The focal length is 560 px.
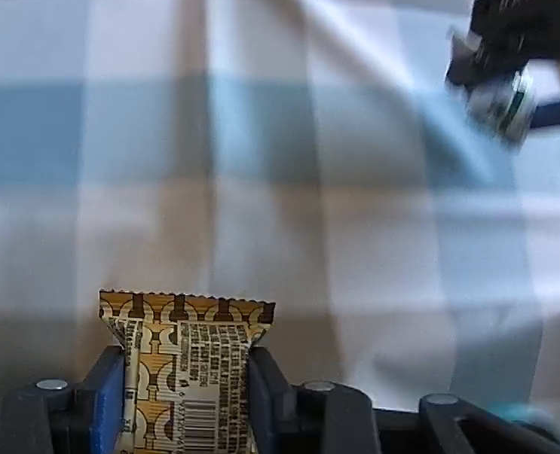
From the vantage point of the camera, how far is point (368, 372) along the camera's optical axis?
10.32 inches

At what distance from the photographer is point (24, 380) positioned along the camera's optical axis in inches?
9.18

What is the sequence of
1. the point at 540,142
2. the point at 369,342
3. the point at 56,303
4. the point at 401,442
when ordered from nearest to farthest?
the point at 401,442
the point at 56,303
the point at 369,342
the point at 540,142

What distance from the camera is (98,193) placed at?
26.7 cm

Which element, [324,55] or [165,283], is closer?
[165,283]

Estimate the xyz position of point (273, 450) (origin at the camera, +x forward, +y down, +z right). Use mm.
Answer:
(104, 44, 0)

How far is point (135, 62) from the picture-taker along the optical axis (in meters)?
0.293

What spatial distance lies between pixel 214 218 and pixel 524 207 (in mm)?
189

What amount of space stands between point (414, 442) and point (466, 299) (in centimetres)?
21.2

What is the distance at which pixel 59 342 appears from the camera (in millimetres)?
242

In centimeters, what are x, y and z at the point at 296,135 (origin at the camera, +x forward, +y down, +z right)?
(30.0, -4.9, 0.9)

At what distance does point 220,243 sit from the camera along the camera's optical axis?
0.875 ft

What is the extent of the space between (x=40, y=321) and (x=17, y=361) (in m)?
0.022

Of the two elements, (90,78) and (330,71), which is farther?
(330,71)

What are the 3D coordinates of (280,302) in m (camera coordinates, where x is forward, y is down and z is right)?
(0.270, 0.036, 0.001)

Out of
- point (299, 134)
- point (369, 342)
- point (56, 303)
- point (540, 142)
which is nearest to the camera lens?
point (56, 303)

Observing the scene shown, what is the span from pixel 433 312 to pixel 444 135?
105 millimetres

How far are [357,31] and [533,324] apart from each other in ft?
0.666

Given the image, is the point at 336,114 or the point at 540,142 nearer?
the point at 336,114

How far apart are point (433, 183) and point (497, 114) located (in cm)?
6.2

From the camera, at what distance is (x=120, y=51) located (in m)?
0.293

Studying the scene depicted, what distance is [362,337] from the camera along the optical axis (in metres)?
0.271

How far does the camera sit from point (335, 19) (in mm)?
328
